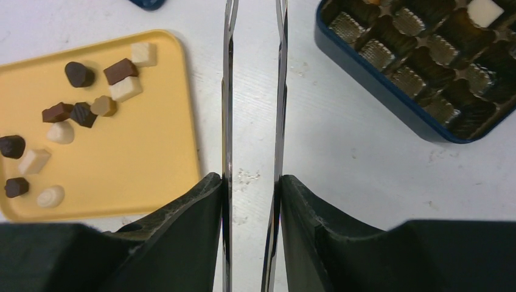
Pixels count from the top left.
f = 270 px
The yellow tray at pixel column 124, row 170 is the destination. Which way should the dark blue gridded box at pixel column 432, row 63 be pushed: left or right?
left
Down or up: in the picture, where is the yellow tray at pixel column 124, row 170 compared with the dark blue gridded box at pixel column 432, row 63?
down
